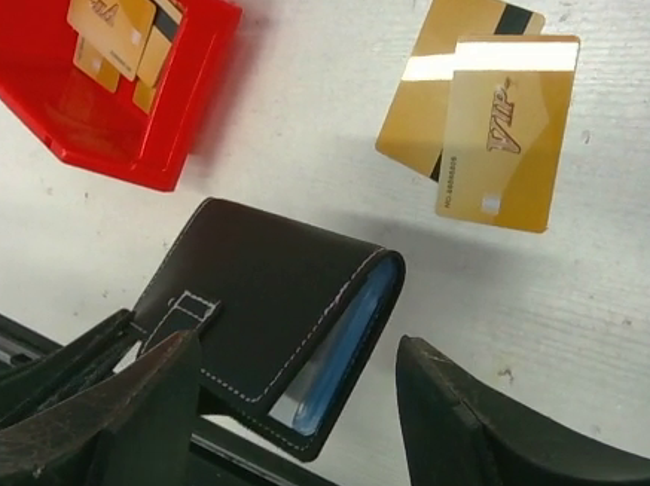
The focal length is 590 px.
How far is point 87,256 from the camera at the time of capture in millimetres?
470

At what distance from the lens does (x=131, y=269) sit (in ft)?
1.442

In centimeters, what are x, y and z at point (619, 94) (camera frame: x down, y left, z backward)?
(-6.0, -12.0, -24.4)

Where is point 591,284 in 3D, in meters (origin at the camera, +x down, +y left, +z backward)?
(0.019, -0.117, -0.259)

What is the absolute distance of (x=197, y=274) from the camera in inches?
8.54

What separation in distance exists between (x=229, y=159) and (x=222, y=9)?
0.300 ft

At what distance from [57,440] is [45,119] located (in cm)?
32.5

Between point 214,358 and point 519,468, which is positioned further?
point 214,358

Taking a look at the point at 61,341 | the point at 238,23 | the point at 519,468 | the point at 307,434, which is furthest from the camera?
the point at 61,341

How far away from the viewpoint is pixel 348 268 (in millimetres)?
190

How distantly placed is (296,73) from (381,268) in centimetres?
17.4

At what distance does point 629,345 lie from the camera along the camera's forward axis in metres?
0.253

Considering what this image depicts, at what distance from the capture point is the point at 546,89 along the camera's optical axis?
259 millimetres

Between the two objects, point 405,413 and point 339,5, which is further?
point 339,5

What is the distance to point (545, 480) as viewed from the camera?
59 mm

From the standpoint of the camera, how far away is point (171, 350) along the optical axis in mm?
125

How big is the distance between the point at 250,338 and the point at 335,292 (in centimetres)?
3.1

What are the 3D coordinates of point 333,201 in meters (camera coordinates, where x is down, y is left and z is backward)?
(-0.023, -0.005, -0.329)

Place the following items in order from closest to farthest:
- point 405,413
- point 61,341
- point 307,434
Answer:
point 405,413 < point 307,434 < point 61,341

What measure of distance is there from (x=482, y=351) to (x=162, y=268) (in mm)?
162

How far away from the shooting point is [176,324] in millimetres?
205

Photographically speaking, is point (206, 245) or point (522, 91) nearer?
point (206, 245)
